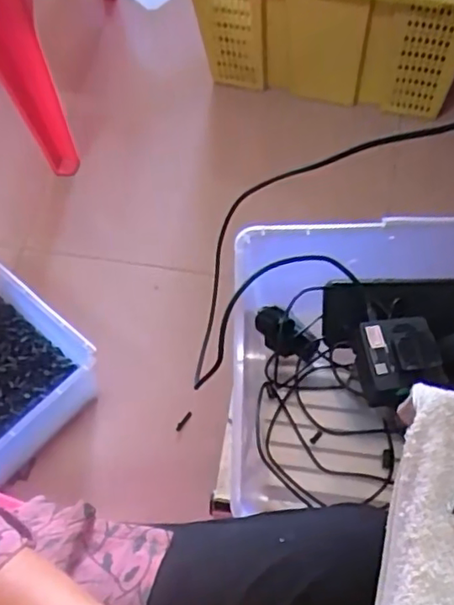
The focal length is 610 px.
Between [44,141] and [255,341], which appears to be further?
[44,141]

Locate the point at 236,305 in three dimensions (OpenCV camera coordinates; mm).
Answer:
(10, 5, 598)

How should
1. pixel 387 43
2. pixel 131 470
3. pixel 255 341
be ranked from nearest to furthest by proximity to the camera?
pixel 255 341 < pixel 131 470 < pixel 387 43

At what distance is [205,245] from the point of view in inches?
40.66

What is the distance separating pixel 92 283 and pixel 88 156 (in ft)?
1.557

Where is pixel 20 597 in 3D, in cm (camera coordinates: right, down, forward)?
(-10.7, 15.3, 30.4)

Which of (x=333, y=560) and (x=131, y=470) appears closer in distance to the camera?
(x=333, y=560)

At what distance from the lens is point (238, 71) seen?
47.09 inches

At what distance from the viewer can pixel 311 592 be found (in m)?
0.380

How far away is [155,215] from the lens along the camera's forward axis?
1.477 metres

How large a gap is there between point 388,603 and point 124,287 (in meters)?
0.756

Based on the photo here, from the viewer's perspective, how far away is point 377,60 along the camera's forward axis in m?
1.067

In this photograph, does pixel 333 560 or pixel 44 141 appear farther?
pixel 44 141

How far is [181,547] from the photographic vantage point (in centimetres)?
42.6

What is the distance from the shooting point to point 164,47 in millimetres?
1374

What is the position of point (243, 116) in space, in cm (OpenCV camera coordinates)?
(3.5, -36.4, 127.8)

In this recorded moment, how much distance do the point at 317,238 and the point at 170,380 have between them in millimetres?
401

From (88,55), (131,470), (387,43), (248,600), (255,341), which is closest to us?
(248,600)

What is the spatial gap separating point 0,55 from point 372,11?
22.17 inches

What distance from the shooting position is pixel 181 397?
919 millimetres

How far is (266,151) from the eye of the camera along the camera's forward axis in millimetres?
1322

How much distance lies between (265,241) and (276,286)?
0.051 meters

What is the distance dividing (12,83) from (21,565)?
0.884 meters
